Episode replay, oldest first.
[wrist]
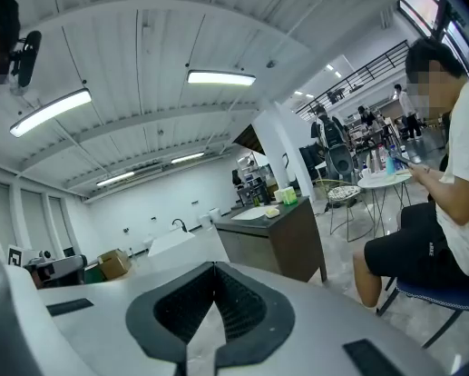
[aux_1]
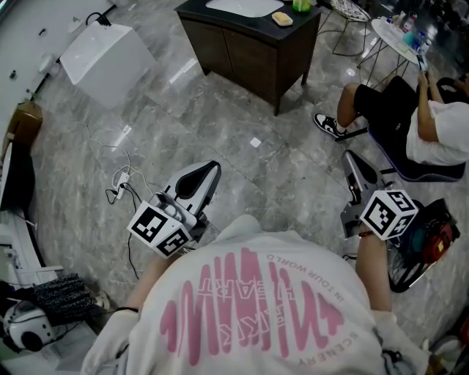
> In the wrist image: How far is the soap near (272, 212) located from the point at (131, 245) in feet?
17.5 feet
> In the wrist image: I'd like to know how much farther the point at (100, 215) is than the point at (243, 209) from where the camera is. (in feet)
6.6 feet
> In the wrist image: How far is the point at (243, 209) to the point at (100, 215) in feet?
17.6 feet
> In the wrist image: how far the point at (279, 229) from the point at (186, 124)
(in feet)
10.9 feet
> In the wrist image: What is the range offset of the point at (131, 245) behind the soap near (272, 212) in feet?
10.0 feet
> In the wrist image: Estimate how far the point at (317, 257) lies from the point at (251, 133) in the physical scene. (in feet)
15.5 feet
